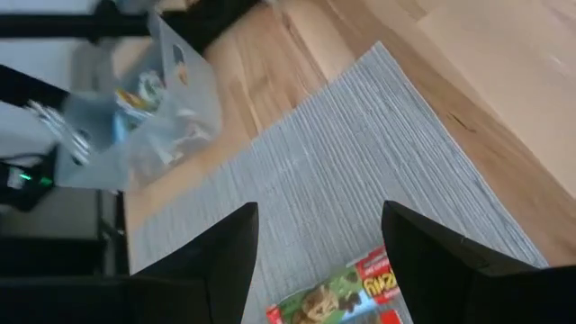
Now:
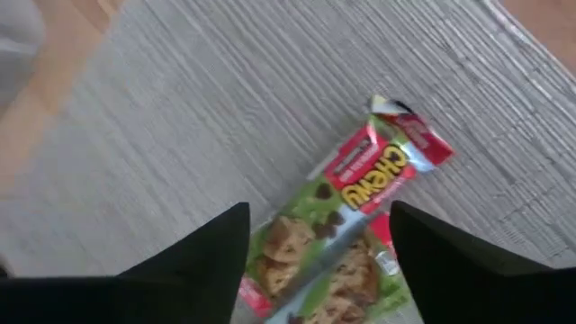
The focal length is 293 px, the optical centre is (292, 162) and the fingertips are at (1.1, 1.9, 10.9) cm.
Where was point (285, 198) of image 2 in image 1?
[327, 274]
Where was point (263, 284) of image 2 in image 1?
out of view
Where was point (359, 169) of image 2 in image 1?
[378, 269]
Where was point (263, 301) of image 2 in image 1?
out of view
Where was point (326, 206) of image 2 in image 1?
[351, 287]
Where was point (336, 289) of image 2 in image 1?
out of view
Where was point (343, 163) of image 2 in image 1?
[370, 262]
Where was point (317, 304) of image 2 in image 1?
out of view
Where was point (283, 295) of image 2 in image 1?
out of view
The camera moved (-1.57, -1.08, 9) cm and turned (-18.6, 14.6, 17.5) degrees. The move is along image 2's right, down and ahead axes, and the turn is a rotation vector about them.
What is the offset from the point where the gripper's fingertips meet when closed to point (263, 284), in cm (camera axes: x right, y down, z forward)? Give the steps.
Same point in image 1: out of view, so can't triangulate
Depth ≈ 16.0 cm
Right of the camera = (x − centre x) × depth ÷ focal length = (263 − 292) × 16.0 ÷ 293 = -1.6 cm
Down from the camera = (y − centre y) × depth ÷ focal length = (284 − 162) × 16.0 ÷ 293 = 6.7 cm
From the fingertips = (right, down, depth) − fingertips = (-1.6, 6.7, 16.0) − (1.1, 1.9, 10.9) = (-2.7, 4.8, 5.1) cm
Is that point where the fingertips would close? no
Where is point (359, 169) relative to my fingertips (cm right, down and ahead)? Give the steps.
Same point in image 1: (378, 269)
Lens distortion: small
With the camera's turn undone = (378, 269) rotated by (18.6, -14.6, -17.5) degrees = (311, 151)
Shift in x = 311 − 359 = -48 px
Pixels from centre = 311 − 292 = 19 px
Depth = (focal length × move right − pixels from centre × move ahead) ÷ shift = (293 × (-1.57) − 19 × 9) ÷ (-48) = (-460.01 − 171) ÷ (-48) = -631.01 ÷ (-48) = 13.1 cm
Right of the camera = (x − centre x) × depth ÷ focal length = (359 − 292) × 13.1 ÷ 293 = 3.0 cm
Down from the camera = (y − centre y) × depth ÷ focal length = (169 − 162) × 13.1 ÷ 293 = 0.3 cm
From the fingertips = (right, down, depth) − fingertips = (3.0, 0.3, 13.1) − (1.1, 1.9, 10.9) = (1.9, -1.6, 2.2) cm
Is that point where the fingertips would close? no
